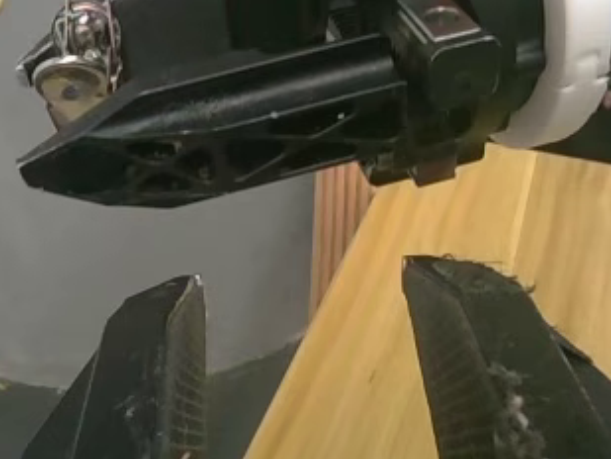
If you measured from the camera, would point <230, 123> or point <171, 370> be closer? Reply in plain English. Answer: That would be point <171, 370>.
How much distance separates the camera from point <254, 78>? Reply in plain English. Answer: About 0.139 meters.
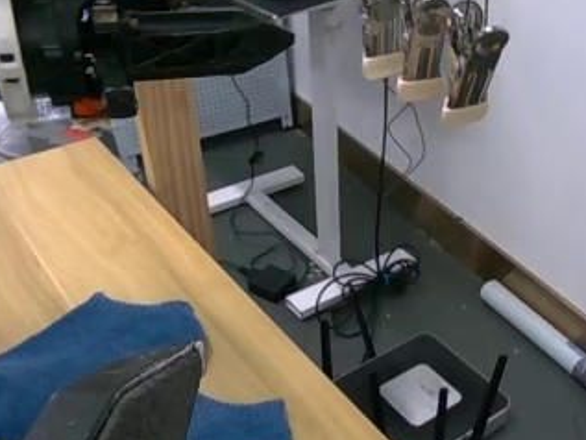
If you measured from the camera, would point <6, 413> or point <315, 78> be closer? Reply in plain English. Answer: That would be point <6, 413>.
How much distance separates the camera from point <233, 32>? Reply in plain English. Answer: About 0.331 meters.
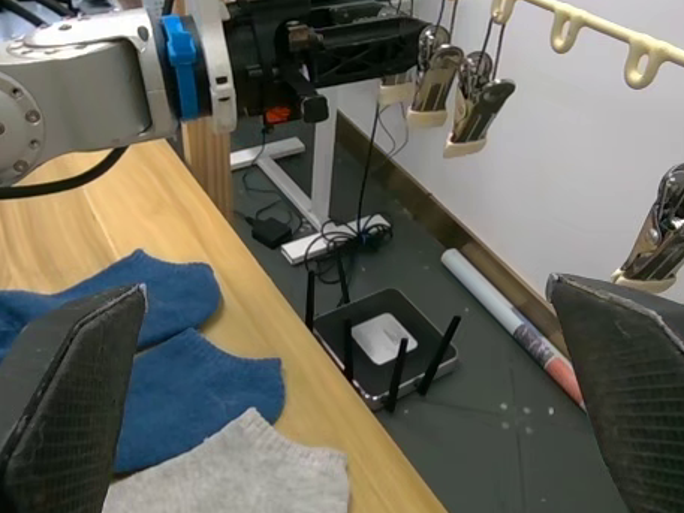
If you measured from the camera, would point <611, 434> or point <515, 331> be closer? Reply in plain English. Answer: That would be point <611, 434>.
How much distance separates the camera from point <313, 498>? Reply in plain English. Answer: About 0.334 meters.
